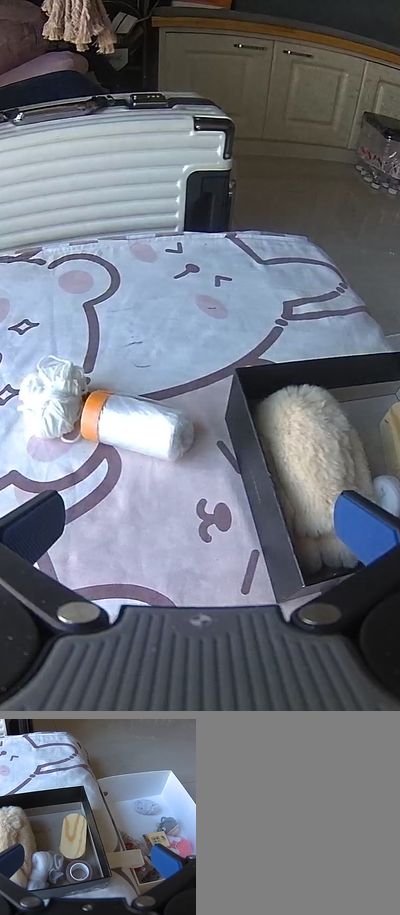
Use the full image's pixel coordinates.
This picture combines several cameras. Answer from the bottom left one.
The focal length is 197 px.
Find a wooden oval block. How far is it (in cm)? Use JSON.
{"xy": [73, 835], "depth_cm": 33.7}
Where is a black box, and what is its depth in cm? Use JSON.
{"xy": [32, 796], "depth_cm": 34.5}
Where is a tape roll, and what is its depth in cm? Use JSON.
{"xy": [78, 871], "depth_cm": 29.8}
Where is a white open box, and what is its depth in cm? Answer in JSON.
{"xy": [177, 788], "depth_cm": 57.8}
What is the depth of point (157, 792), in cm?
65.7
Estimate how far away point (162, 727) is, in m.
1.072
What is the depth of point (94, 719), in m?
1.043
